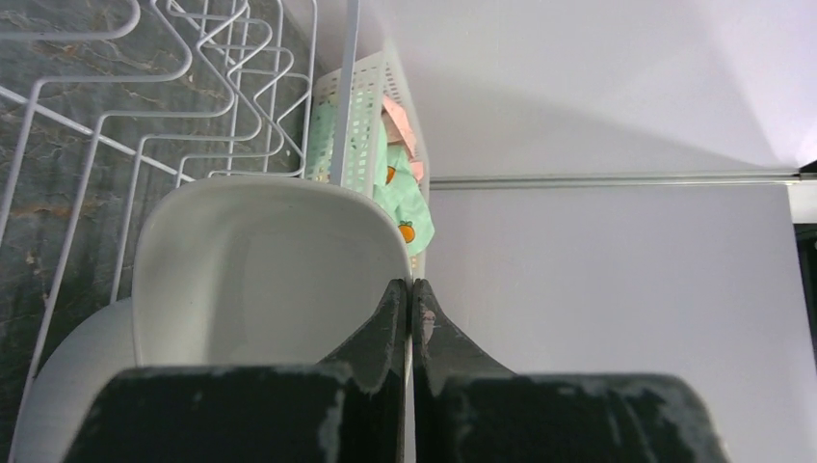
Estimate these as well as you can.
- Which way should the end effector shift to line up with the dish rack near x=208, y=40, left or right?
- The side of the gripper that the dish rack near x=208, y=40 is on is the left.
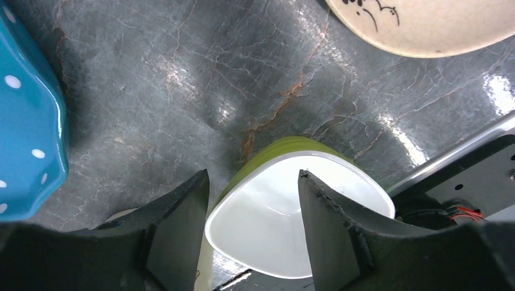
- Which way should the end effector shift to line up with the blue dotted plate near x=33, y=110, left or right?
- The side of the gripper that the blue dotted plate near x=33, y=110 is on is the left.
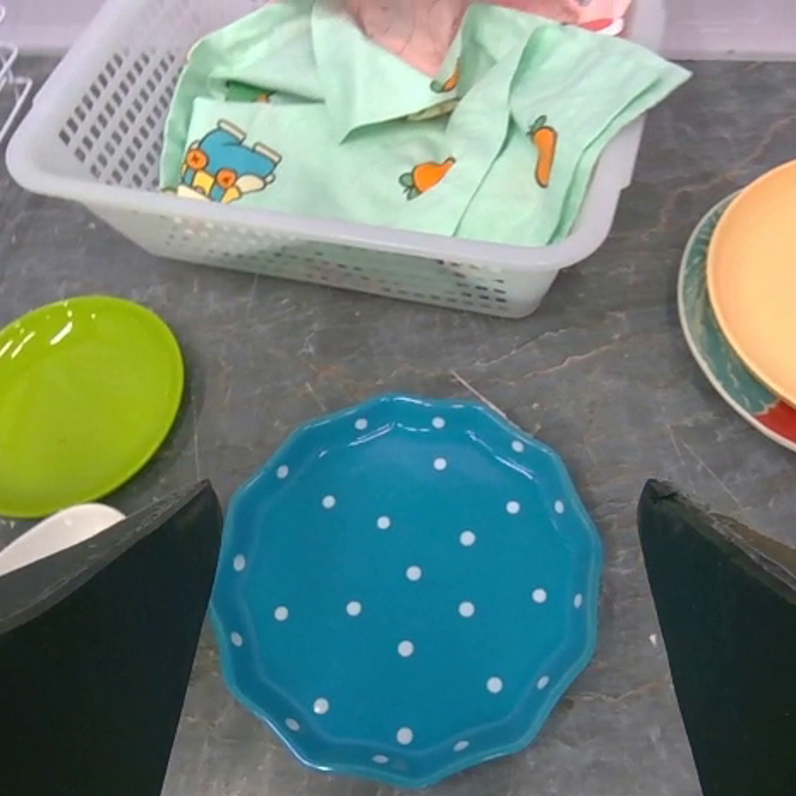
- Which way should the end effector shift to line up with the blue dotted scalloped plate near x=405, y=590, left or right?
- The side of the gripper that the blue dotted scalloped plate near x=405, y=590 is on is the left.
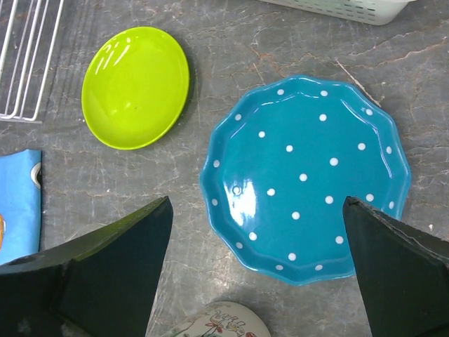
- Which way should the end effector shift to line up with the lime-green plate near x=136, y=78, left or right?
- The side of the gripper that the lime-green plate near x=136, y=78 is on is the left.
